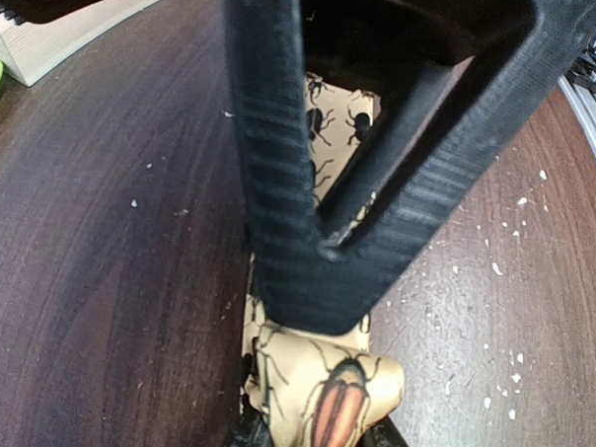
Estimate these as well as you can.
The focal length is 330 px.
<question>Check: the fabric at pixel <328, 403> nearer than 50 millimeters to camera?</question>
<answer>no</answer>
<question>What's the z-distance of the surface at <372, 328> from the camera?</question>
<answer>114 millimeters</answer>
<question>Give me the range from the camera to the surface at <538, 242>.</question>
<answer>133 millimeters</answer>
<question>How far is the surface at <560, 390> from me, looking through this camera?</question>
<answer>97 millimeters</answer>
